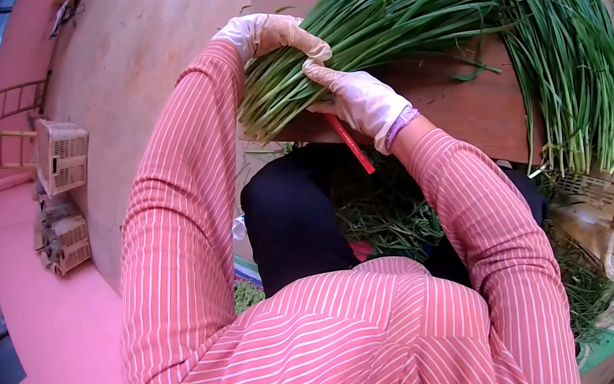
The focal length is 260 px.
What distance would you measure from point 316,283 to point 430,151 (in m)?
0.171

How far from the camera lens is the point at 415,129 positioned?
0.238m

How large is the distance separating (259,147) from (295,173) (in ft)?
1.746

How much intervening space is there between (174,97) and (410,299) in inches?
11.71

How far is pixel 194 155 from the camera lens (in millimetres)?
233

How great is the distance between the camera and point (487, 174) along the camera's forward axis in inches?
8.00

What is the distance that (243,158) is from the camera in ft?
2.794

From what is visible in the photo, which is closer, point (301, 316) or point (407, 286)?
point (301, 316)

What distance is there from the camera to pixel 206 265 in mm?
212

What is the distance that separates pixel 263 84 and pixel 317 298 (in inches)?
10.55

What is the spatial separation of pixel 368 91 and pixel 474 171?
0.455 feet

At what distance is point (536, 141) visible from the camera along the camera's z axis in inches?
10.79

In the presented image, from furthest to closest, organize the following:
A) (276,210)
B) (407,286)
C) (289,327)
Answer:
(276,210), (407,286), (289,327)

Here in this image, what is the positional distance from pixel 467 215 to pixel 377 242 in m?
0.441

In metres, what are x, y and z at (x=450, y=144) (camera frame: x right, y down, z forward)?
(0.142, -0.049, 0.223)

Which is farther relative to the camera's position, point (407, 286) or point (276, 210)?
point (276, 210)

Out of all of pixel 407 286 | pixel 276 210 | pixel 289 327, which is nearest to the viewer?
pixel 289 327

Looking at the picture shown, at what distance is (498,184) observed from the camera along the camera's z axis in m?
0.196

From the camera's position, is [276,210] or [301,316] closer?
[301,316]

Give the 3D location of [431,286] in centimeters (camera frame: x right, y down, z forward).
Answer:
(11.6, 8.9, 20.7)

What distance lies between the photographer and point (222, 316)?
199 mm

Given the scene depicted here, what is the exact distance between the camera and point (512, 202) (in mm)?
184

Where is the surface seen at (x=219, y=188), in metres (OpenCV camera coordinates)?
(-0.091, -0.004, 0.255)
